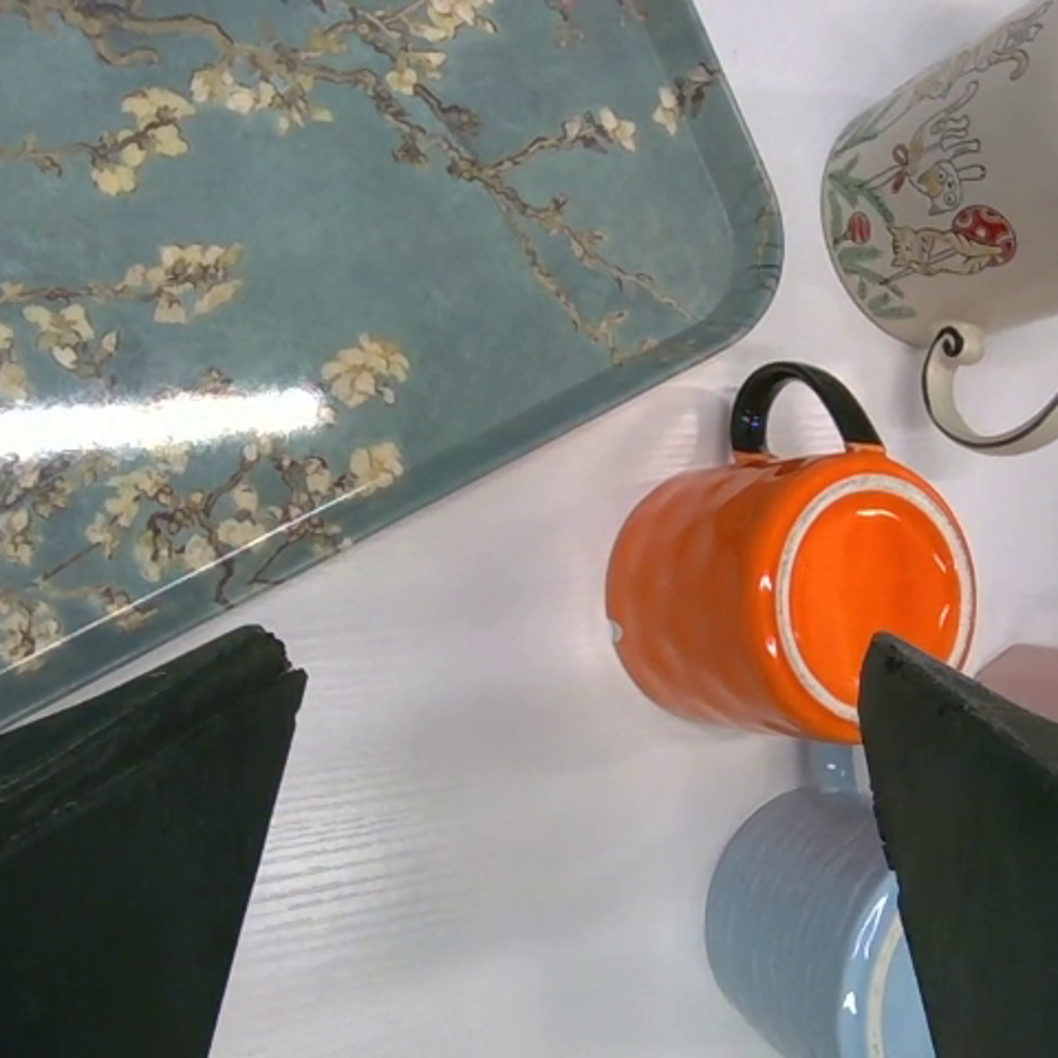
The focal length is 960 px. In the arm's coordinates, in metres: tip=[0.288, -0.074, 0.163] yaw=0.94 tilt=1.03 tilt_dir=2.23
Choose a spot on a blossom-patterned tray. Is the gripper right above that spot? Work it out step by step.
Blossom-patterned tray: pixel (144, 276)
Where the gripper would land: (379, 628)
Offset right in the picture: about -0.069 m
Offset up in the picture: about 0.097 m
Picture right, in the arm's axes = (cos(yaw), sin(yaw)) = (cos(0.94), sin(0.94)) = (0.590, 0.808)
Picture up, in the arm's axes = (-sin(yaw), cos(yaw)) = (-0.808, 0.590)
Move = offset right * picture right + offset up * picture up = -0.069 * (0.590, 0.808) + 0.097 * (-0.808, 0.590) = (-0.119, 0.001) m
Target = tip + move = (0.288, -0.074) + (-0.119, 0.001) = (0.169, -0.073) m
Distance to move = sqrt((-0.119)^2 + 0.001^2) = 0.119 m
Lined up (within 0.02 m)? 0.119 >= 0.02, so no
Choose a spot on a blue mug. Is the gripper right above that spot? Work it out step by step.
Blue mug: pixel (805, 937)
Where the gripper would land: (379, 628)
Offset right in the picture: about 0.116 m
Offset up in the picture: about -0.090 m
Picture right, in the arm's axes = (cos(yaw), sin(yaw)) = (cos(0.94), sin(0.94)) = (0.590, 0.808)
Picture up, in the arm's axes = (-sin(yaw), cos(yaw)) = (-0.808, 0.590)
Move = offset right * picture right + offset up * picture up = 0.116 * (0.590, 0.808) + (-0.090) * (-0.808, 0.590) = (0.141, 0.041) m
Target = tip + move = (0.288, -0.074) + (0.141, 0.041) = (0.429, -0.033) m
Distance to move = sqrt(0.141^2 + 0.041^2) = 0.147 m
Lined up (within 0.02 m)? 0.147 >= 0.02, so no
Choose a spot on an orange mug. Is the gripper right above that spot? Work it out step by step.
Orange mug: pixel (785, 556)
Where the gripper would land: (379, 628)
Offset right in the picture: about 0.091 m
Offset up in the picture: about 0.021 m
Picture right, in the arm's axes = (cos(yaw), sin(yaw)) = (cos(0.94), sin(0.94)) = (0.590, 0.808)
Picture up, in the arm's axes = (-sin(yaw), cos(yaw)) = (-0.808, 0.590)
Move = offset right * picture right + offset up * picture up = 0.091 * (0.590, 0.808) + 0.021 * (-0.808, 0.590) = (0.037, 0.086) m
Target = tip + move = (0.288, -0.074) + (0.037, 0.086) = (0.325, 0.012) m
Distance to move = sqrt(0.037^2 + 0.086^2) = 0.094 m
Lined up (within 0.02 m)? 0.094 >= 0.02, so no
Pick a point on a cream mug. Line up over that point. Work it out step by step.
Cream mug: pixel (1052, 177)
Where the gripper would land: (379, 628)
Offset right in the picture: about 0.176 m
Offset up in the picture: about 0.134 m
Picture right, in the arm's axes = (cos(yaw), sin(yaw)) = (cos(0.94), sin(0.94)) = (0.590, 0.808)
Picture up, in the arm's axes = (-sin(yaw), cos(yaw)) = (-0.808, 0.590)
Move = offset right * picture right + offset up * picture up = 0.176 * (0.590, 0.808) + 0.134 * (-0.808, 0.590) = (-0.004, 0.221) m
Target = tip + move = (0.288, -0.074) + (-0.004, 0.221) = (0.284, 0.147) m
Distance to move = sqrt((-0.004)^2 + 0.221^2) = 0.221 m
Already lined up (within 0.02 m)? 0.221 >= 0.02, so no
